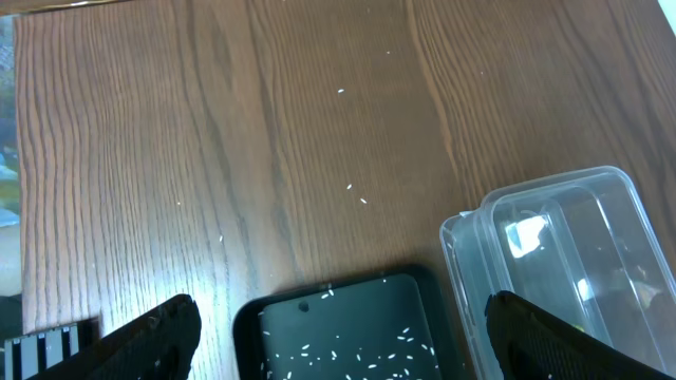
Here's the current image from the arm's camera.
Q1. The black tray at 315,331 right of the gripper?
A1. No.

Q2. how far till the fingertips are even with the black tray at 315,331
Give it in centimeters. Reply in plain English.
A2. Measured along the approach axis, the fingertips are short of the black tray at 315,331 by 16.3 cm.

